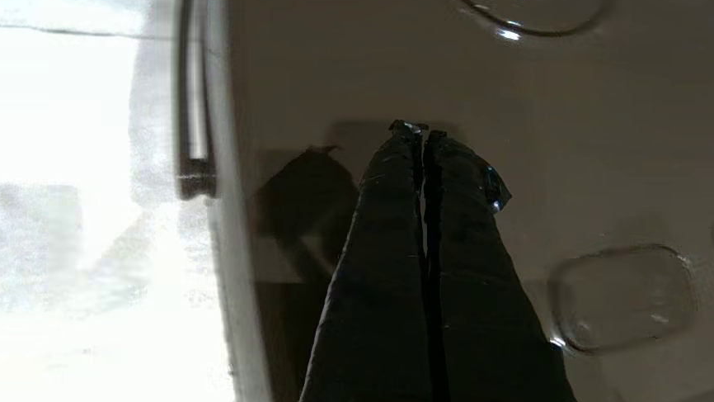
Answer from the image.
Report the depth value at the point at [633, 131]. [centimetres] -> about 21.2 cm
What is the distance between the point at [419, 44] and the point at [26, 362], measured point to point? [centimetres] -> about 29.9 cm
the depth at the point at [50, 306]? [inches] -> about 13.4 in
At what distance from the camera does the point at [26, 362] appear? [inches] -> about 12.9 in
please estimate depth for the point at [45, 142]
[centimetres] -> about 37.3 cm
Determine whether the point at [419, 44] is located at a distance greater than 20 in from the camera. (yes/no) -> no
